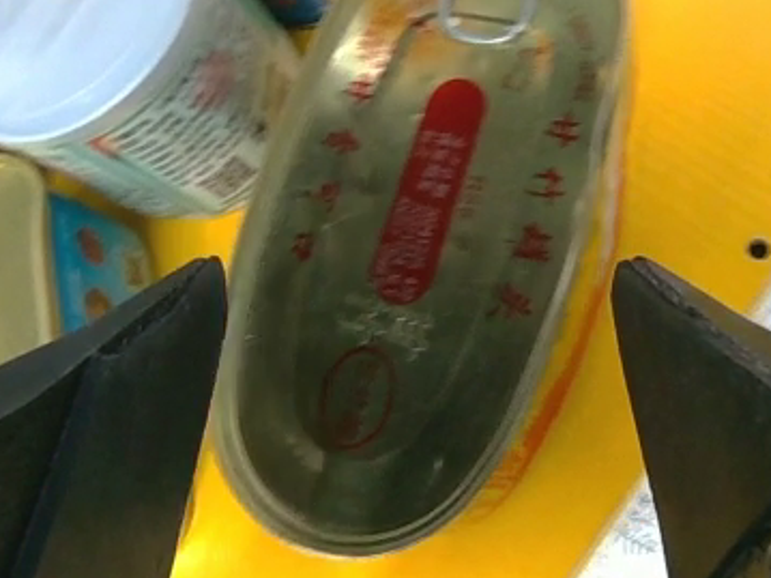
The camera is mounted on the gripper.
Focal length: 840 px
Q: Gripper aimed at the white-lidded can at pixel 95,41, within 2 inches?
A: no
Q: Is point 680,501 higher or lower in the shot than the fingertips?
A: lower
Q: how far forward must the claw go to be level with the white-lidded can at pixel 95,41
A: 2.0 inches
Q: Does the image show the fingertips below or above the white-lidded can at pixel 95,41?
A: below
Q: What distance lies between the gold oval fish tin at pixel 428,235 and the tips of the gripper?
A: 0.8 inches
